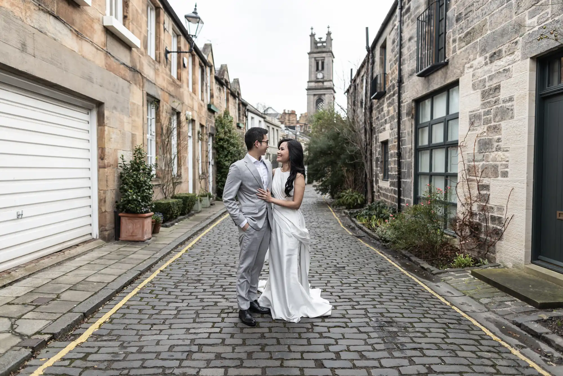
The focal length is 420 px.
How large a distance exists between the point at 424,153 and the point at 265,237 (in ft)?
20.6

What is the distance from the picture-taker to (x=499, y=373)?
3.22 metres

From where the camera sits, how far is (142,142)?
10.2 metres

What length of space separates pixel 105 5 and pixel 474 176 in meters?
7.57

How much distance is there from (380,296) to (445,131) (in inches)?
171

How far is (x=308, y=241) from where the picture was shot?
4523mm

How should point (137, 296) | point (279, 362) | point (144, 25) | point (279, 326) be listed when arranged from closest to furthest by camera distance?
point (279, 362)
point (279, 326)
point (137, 296)
point (144, 25)

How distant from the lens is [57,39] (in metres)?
6.40

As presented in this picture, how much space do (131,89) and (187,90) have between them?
5609 millimetres

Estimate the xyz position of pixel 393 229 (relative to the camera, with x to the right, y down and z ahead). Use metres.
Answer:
(2.26, 0.84, 8.41)

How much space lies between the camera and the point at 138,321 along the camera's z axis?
4270 mm

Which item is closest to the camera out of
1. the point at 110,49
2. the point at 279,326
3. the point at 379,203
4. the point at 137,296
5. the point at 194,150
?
the point at 279,326

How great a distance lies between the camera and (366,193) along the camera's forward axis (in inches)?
660

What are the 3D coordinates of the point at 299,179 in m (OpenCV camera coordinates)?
(0.19, -0.09, 4.39)

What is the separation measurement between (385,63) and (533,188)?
8926mm

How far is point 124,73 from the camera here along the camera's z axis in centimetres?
914

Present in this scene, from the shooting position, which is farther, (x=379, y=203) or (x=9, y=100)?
(x=379, y=203)

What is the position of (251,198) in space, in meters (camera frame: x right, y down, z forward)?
(-0.31, 0.10, 4.27)

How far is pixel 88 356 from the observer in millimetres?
3451

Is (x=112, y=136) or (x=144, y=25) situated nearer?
(x=112, y=136)

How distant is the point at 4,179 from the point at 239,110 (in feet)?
73.2

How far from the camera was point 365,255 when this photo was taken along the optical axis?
779cm

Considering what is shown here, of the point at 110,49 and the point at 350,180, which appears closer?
the point at 110,49
